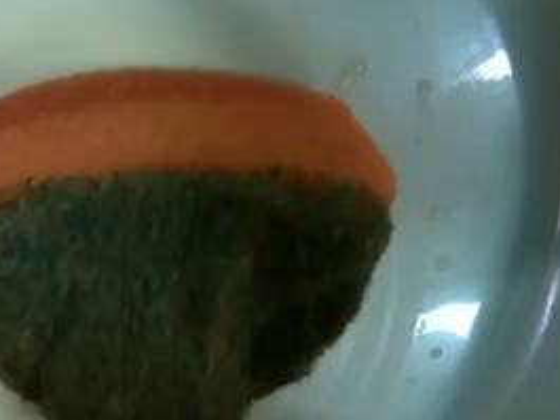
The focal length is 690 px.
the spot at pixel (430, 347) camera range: 13.0 centimeters
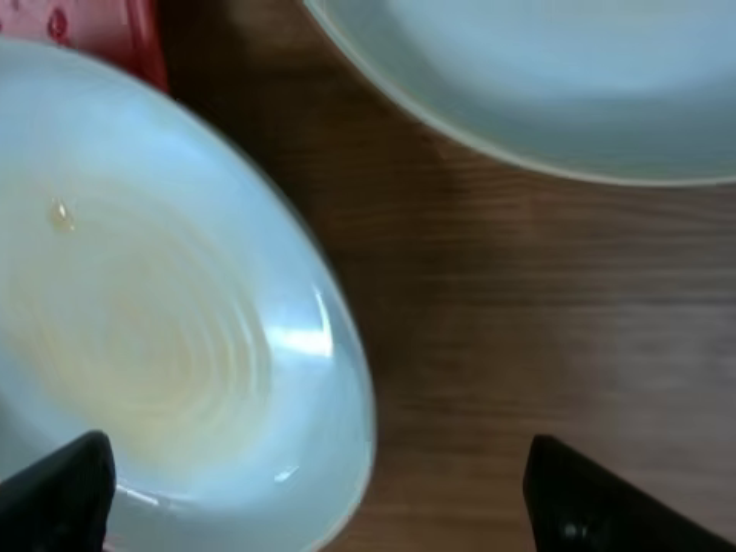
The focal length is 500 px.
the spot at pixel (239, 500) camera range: 17.3 centimeters
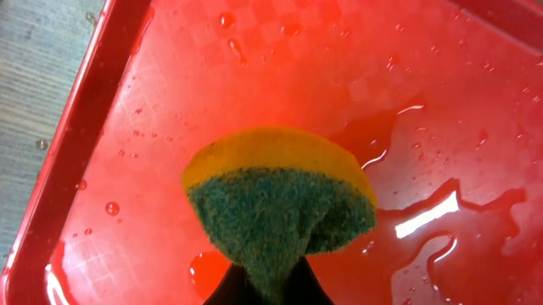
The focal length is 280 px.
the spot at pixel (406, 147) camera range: 17.9 centimeters
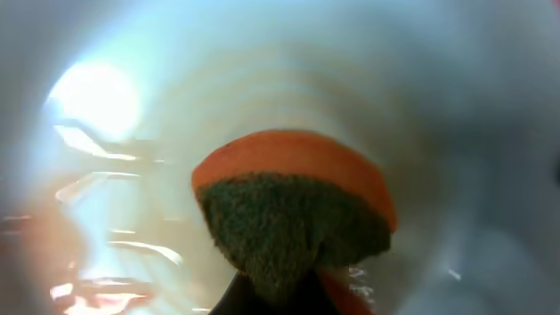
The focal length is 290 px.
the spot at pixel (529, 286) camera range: 9.6 centimeters
